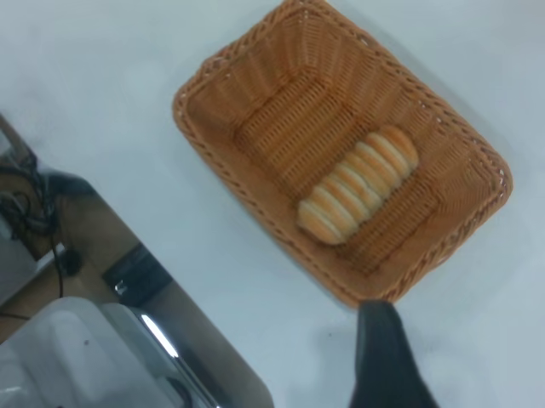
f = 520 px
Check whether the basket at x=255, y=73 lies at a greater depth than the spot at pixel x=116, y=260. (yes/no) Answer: No
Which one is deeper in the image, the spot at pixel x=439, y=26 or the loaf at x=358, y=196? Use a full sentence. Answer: Of the two, the loaf at x=358, y=196 and the spot at pixel x=439, y=26, the farther is the spot at pixel x=439, y=26.
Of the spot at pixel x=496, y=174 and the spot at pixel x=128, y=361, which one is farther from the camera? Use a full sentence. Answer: For the spot at pixel x=128, y=361 versus the spot at pixel x=496, y=174, the deeper object is the spot at pixel x=128, y=361.
